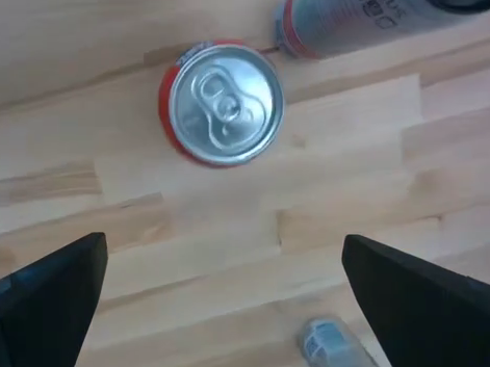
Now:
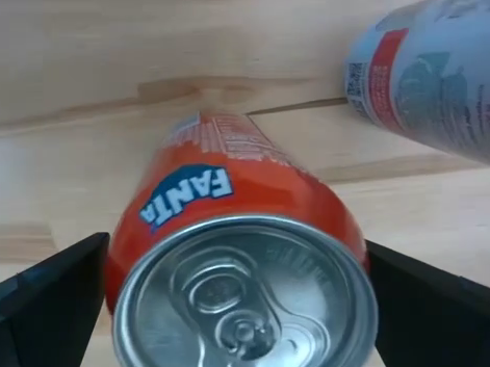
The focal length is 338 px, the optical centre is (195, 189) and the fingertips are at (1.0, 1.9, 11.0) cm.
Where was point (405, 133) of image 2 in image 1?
[308, 51]
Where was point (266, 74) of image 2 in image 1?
[225, 36]
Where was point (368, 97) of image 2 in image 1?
[285, 35]
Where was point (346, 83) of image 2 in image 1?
[275, 34]
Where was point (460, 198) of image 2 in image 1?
[366, 105]
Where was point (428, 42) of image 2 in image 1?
out of view
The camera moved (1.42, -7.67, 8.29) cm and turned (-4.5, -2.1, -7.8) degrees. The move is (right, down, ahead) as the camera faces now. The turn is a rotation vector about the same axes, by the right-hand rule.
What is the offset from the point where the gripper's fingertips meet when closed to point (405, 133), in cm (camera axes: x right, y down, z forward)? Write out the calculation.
Match in image 1: (308, 51)
Lens distortion: small
Without the rotation = (308, 51) rotated by (4.5, 2.1, 7.8) degrees = (347, 35)
Shift in y = 35 − 133 = -98 px
Pixels from centre = 35 − 189 = -154 px
Depth = (focal length × move down − pixels from centre × move ahead) ÷ shift = (338 × (-7.67) − (-154) × 8.29) ÷ (-98) = (-2592.46 − (-1276.66)) ÷ (-98) = -1315.8 ÷ (-98) = 13.4 cm
Right of the camera = (x − centre x) × depth ÷ focal length = (405 − 195) × 13.4 ÷ 338 = 8.3 cm
Down from the camera = (y − centre y) × depth ÷ focal length = (133 − 189) × 13.4 ÷ 338 = -2.2 cm
From the fingertips = (right, down, depth) − fingertips = (8.3, -2.2, 13.4) − (1.0, 1.9, 11.0) = (7.3, -4.1, 2.4) cm
Would the fingertips close on that exact spot? no
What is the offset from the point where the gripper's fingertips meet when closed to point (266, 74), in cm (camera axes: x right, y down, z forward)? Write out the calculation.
Match in image 1: (225, 36)
Lens distortion: small
Without the rotation = (225, 36) rotated by (4.5, 2.1, 7.8) degrees = (262, 9)
Shift in y = 9 − 74 = -65 px
Pixels from centre = 9 − 189 = -180 px
Depth = (focal length × move down − pixels from centre × move ahead) ÷ shift = (338 × (-7.67) − (-180) × 8.29) ÷ (-65) = (-2592.46 − (-1492.2)) ÷ (-65) = -1100.26 ÷ (-65) = 16.9 cm
Right of the camera = (x − centre x) × depth ÷ focal length = (266 − 195) × 16.9 ÷ 338 = 3.5 cm
Down from the camera = (y − centre y) × depth ÷ focal length = (74 − 189) × 16.9 ÷ 338 = -5.7 cm
From the fingertips = (right, down, depth) − fingertips = (3.5, -5.7, 16.9) − (1.0, 1.9, 11.0) = (2.5, -7.6, 5.9) cm
Would the fingertips close on that exact spot? no
